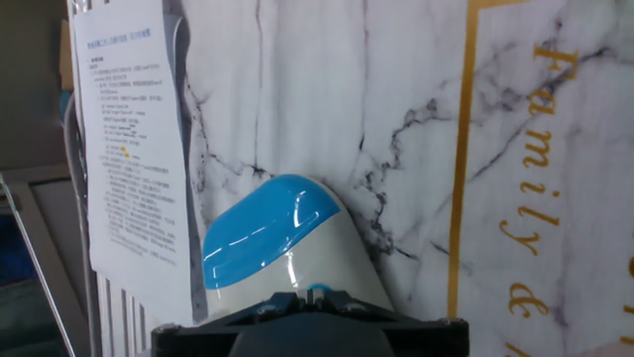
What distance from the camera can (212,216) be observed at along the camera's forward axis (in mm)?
372

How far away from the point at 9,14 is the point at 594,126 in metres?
1.775

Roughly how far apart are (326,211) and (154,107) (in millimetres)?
222

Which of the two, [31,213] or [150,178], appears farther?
[31,213]

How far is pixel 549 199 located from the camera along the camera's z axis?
20.0cm

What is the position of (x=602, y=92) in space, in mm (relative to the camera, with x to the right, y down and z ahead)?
(113, -33, 180)

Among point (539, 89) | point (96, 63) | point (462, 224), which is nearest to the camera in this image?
point (539, 89)

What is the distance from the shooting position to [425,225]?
0.244m

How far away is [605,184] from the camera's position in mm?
185

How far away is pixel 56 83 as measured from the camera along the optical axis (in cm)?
161.0

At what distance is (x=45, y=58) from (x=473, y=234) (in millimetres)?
1745

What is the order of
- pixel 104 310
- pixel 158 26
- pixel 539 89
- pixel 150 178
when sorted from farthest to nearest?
pixel 104 310
pixel 150 178
pixel 158 26
pixel 539 89

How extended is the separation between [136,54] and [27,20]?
56.04 inches

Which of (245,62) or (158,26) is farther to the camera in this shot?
(158,26)

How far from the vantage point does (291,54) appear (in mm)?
286

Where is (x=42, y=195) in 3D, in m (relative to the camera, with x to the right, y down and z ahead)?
(-0.589, 0.046, 0.953)

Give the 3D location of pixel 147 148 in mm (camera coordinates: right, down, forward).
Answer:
(-163, -24, 423)

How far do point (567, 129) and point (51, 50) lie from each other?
1.780 meters

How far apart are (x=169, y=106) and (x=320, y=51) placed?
17.2cm

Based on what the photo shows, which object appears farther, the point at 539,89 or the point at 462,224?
the point at 462,224

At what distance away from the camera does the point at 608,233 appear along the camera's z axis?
0.187 meters

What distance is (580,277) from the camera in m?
0.198

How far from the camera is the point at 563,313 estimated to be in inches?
8.07
